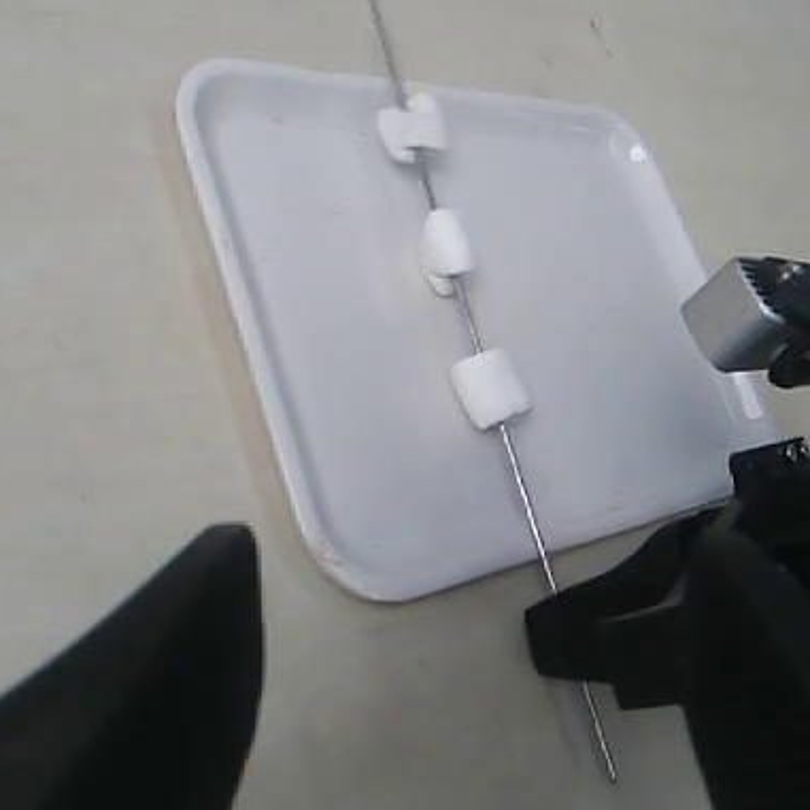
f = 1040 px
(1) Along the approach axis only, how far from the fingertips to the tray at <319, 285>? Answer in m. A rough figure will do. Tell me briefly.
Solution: 0.24 m forward.
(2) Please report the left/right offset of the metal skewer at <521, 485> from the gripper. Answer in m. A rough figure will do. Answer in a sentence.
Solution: It's 0.02 m to the right.
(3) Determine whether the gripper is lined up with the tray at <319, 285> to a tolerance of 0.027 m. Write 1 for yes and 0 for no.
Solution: 0
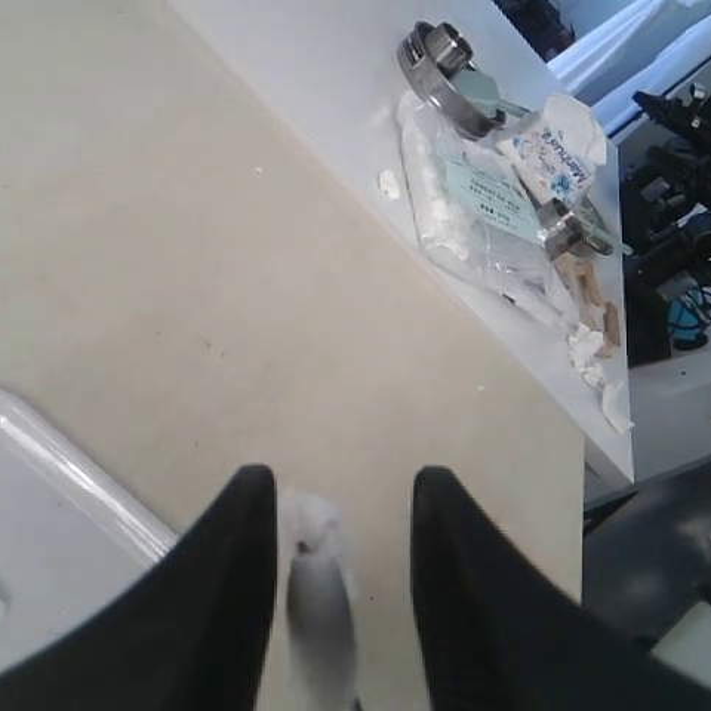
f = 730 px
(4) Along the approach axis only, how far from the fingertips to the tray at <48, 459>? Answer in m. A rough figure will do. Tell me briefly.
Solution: 0.21 m forward.
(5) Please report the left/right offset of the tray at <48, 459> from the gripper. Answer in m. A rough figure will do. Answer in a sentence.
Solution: It's 0.15 m to the left.
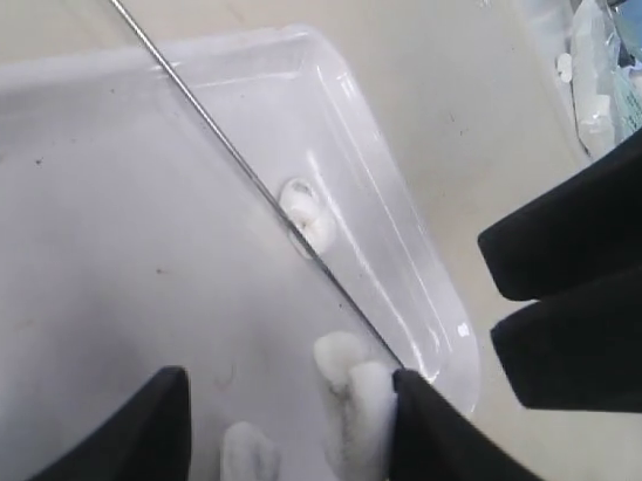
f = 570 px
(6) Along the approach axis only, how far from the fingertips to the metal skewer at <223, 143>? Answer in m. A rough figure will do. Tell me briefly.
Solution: 0.10 m forward.
